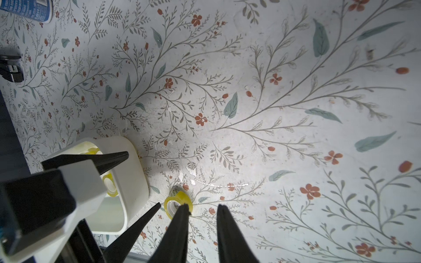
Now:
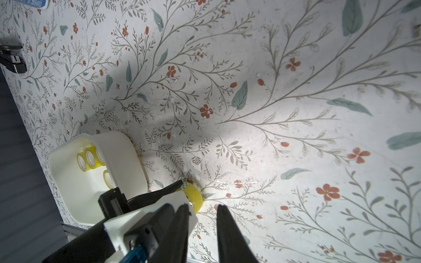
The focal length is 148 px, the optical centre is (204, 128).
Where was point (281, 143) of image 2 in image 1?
[268, 148]
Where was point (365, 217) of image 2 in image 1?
[342, 213]
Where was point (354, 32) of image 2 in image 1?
[323, 54]
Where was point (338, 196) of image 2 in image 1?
[319, 194]
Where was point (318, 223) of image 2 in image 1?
[303, 221]
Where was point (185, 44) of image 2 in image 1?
[182, 59]
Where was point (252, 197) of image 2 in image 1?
[244, 199]
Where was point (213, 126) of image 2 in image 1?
[208, 133]
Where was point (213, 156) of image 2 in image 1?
[207, 161]
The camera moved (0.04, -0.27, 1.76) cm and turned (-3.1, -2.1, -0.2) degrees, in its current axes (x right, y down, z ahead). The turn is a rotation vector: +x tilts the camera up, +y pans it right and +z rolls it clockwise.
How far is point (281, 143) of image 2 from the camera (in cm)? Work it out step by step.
Same point in image 1: (268, 148)
Lens distortion: small
Without the rotation = (268, 148) rotated by (3.1, 2.1, 0.2) degrees = (274, 140)
Parallax in x = 274 - 281 = -7 px, too small to triangulate
Depth by eye ~ 17.1 cm
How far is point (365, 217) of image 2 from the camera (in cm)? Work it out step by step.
Same point in image 1: (342, 213)
Lens distortion: small, but non-square pixels can throw off triangulation
Depth by eye ~ 15.1 cm
